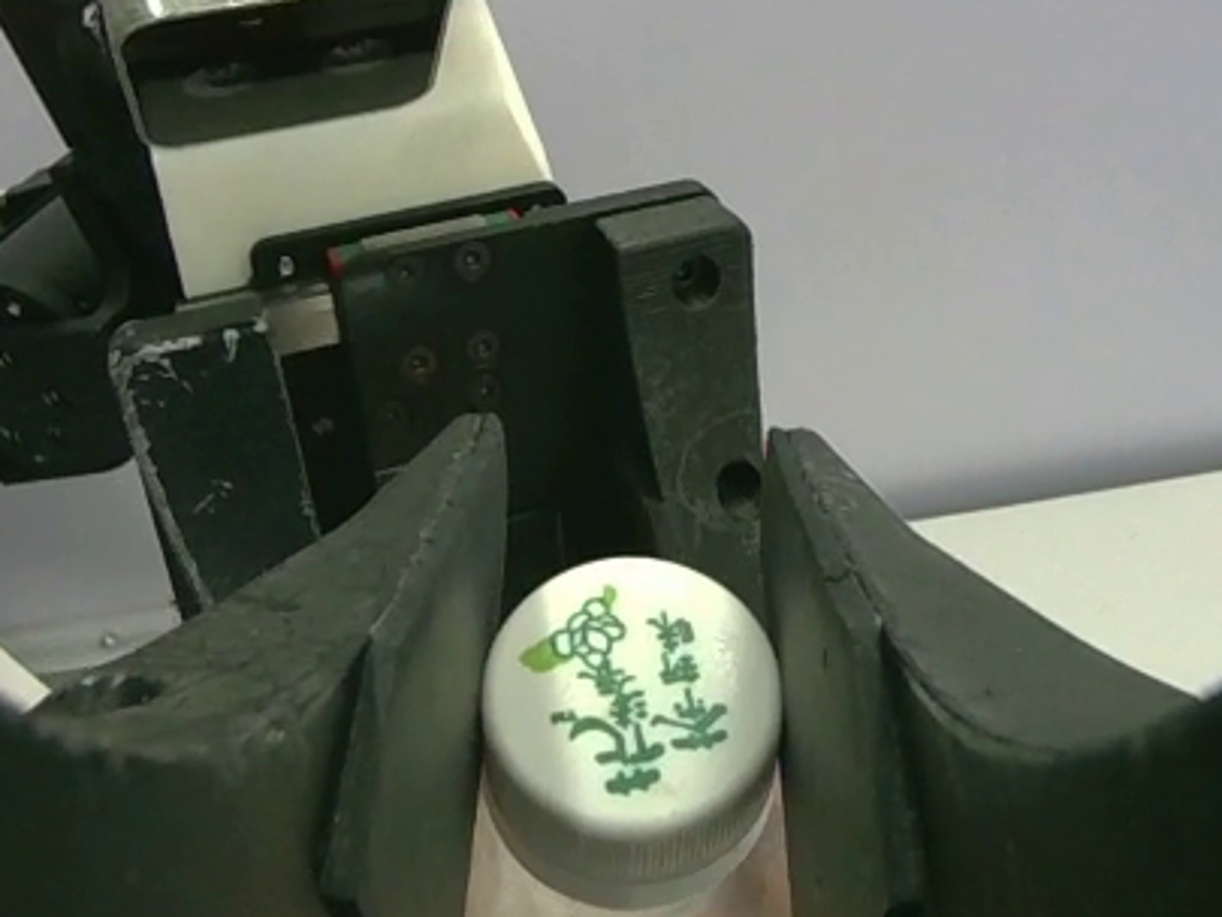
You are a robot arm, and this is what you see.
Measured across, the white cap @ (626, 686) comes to 2.7cm.
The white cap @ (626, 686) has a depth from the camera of 12.3cm.
